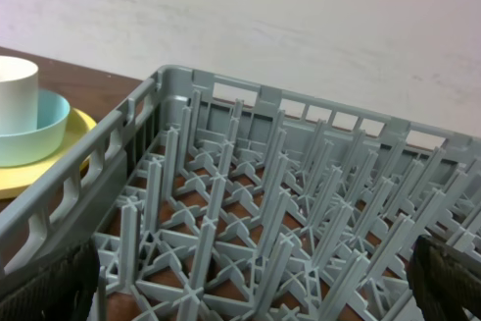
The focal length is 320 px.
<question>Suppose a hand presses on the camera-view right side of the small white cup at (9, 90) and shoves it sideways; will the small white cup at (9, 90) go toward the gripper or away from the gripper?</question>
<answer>away from the gripper</answer>
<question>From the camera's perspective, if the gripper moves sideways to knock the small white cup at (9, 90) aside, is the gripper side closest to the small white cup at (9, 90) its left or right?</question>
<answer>left</answer>
